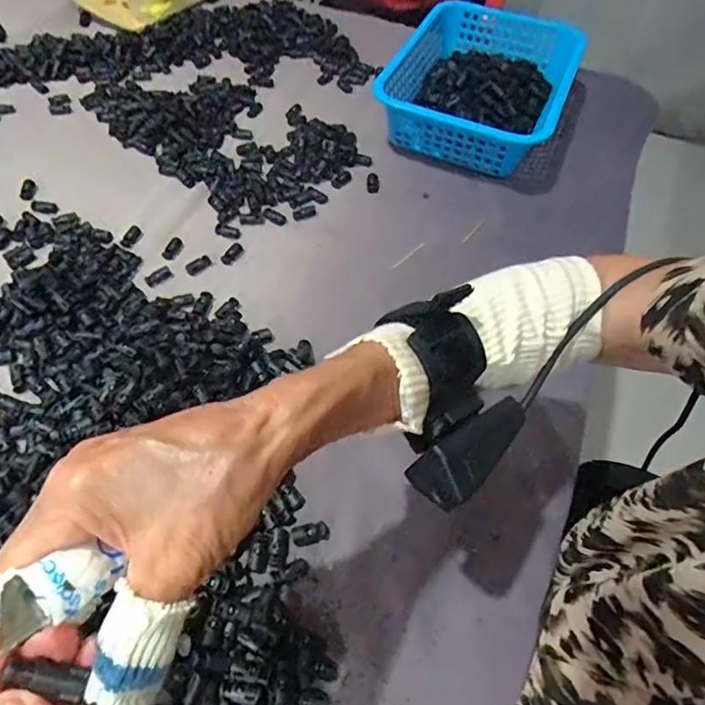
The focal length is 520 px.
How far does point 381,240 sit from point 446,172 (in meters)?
0.15

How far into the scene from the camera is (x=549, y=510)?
1.458ft

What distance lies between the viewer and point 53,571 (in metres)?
0.17

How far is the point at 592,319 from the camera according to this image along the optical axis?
288mm

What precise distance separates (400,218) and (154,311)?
0.31 m

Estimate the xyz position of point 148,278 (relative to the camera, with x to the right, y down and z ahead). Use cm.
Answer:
(-21.6, -7.9, 54.8)

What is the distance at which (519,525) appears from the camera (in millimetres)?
434

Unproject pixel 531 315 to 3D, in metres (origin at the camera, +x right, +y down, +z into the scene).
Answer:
(0.097, -0.020, 0.283)

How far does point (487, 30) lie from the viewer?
0.77m

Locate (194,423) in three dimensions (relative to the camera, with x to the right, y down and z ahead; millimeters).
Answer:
(-60, 27, 196)

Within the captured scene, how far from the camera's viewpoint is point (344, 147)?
0.66 m

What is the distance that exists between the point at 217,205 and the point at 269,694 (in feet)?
1.61

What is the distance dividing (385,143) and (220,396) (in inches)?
16.81

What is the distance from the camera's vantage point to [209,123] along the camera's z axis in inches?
26.91

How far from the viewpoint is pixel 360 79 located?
0.78 m

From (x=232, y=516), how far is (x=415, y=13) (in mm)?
1078

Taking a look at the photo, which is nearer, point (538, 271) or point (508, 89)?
point (538, 271)

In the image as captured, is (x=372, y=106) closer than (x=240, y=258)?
No

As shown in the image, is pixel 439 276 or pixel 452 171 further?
pixel 452 171

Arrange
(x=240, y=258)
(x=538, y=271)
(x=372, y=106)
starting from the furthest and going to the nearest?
(x=372, y=106)
(x=240, y=258)
(x=538, y=271)

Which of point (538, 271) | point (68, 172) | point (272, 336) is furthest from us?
point (68, 172)

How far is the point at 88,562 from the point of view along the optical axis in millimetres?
177

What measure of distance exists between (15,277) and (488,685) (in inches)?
21.64
